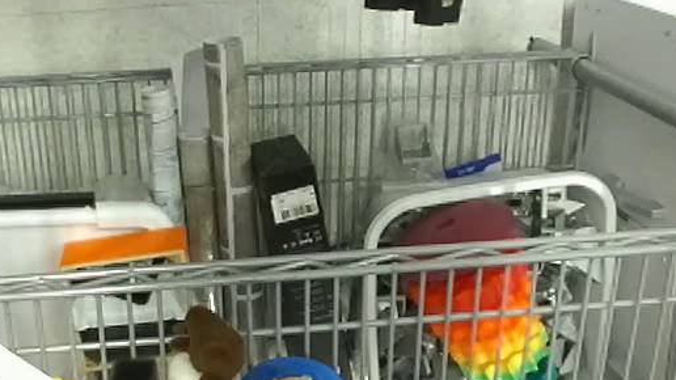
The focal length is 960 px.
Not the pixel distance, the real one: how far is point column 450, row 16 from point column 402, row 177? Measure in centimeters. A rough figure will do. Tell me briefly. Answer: 68cm or so.
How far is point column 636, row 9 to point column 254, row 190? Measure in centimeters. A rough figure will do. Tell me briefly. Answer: The distance is about 49cm.
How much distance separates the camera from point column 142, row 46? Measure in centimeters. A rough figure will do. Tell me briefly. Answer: Maybe 127cm.
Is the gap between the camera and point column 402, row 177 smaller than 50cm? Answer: No
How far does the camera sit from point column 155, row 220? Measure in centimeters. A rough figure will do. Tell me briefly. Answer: The camera is 103cm from point column 155, row 220.
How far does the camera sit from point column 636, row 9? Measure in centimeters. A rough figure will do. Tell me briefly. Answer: It's roughly 117cm from the lens.
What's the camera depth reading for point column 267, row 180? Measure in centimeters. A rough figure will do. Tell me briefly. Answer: The depth is 112cm.
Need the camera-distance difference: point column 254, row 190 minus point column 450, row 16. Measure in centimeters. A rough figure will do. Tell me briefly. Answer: Something like 63cm.
